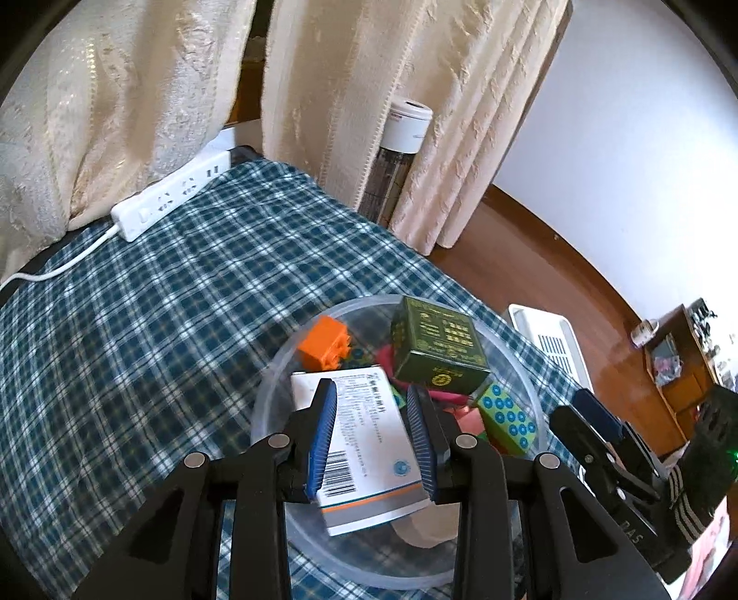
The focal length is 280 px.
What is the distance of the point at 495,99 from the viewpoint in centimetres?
76.0

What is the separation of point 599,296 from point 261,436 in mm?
2754

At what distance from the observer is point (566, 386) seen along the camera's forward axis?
0.868 ft

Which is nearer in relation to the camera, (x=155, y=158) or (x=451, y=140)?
(x=155, y=158)

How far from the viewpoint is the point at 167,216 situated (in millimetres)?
278

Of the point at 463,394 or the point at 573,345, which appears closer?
the point at 463,394

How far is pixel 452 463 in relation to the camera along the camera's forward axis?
2.87 inches

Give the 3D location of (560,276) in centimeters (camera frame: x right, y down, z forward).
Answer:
(150.5, -28.6, 186.9)

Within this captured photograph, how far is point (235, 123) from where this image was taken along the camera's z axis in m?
0.370

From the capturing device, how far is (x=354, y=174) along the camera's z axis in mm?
478

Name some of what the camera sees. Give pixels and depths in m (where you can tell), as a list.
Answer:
- white power strip (171, 196): 0.271 m
- orange brick (323, 344): 0.186 m
- dark green box (438, 346): 0.188 m
- clear plastic bowl (277, 369)
- white medicine box (365, 443): 0.154 m

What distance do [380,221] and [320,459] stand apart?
0.659m

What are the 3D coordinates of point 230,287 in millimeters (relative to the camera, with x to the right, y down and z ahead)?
(-130, -23, 243)

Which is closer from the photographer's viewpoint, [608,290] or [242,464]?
[242,464]

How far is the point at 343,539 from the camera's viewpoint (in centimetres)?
14.7

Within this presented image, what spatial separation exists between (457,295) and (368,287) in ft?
0.333

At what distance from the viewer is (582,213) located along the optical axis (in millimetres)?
1762

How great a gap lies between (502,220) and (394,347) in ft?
7.649
